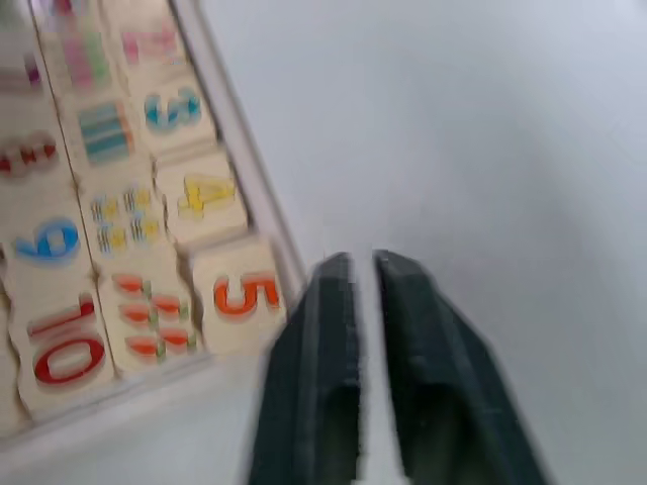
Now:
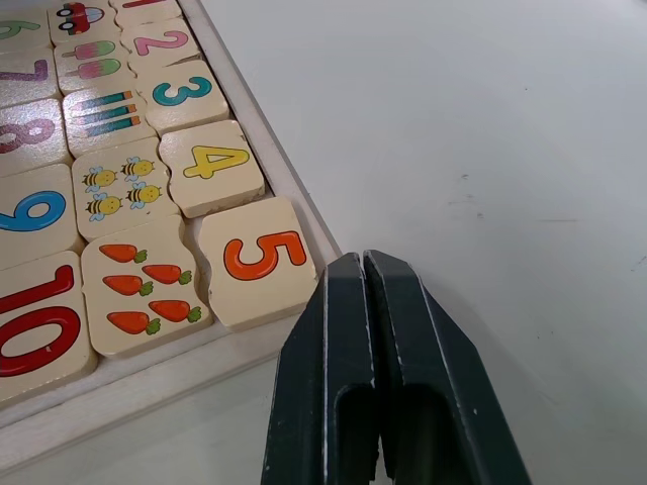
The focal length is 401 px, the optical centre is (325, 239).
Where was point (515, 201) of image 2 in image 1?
[458, 244]
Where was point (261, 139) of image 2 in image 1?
[246, 168]
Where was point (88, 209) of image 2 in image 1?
[98, 239]
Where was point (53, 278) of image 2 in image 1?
[77, 303]
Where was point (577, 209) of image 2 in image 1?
[508, 255]
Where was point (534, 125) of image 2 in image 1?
[494, 161]
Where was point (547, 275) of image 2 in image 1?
[467, 315]
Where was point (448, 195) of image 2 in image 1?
[403, 235]
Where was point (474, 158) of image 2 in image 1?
[433, 196]
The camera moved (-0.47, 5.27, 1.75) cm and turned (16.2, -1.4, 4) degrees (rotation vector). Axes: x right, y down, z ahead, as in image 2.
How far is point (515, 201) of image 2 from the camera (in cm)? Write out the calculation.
Match in image 1: (458, 244)
Lens distortion: small
Corrected for the turn = (458, 244) rotated by (-16.2, 1.4, -4) degrees = (479, 351)
Shift in y = 351 - 201 = 150 px
Pixels from centre = 351 - 239 = 112 px
Depth = (focal length * move down - pixels from centre * move ahead) / shift = (401 * 5.27 - 112 * 1.75) / 150 = (2113.27 - 196) / 150 = 1917.27 / 150 = 12.8 cm
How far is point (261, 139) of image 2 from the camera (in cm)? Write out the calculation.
Match in image 1: (246, 168)
Lens distortion: small
Corrected for the turn = (246, 168) rotated by (-16.2, 1.4, -4) degrees = (256, 288)
Shift in y = 288 - 139 = 149 px
Pixels from centre = 288 - 239 = 49 px
Depth = (focal length * move down - pixels from centre * move ahead) / shift = (401 * 5.27 - 49 * 1.75) / 149 = (2113.27 - 85.75) / 149 = 2027.52 / 149 = 13.6 cm
